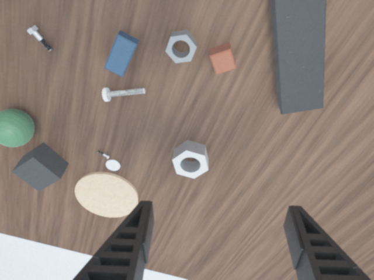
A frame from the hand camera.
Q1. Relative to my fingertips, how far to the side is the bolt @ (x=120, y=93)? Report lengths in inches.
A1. 3.7 inches to the left

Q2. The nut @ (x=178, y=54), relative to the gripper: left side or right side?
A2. left

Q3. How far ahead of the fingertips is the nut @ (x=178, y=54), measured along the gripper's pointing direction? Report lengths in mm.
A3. 194 millimeters

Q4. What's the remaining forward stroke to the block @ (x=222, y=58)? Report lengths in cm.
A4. 18.1 centimeters

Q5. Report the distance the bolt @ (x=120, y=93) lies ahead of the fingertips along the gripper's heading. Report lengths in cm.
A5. 19.4 centimeters

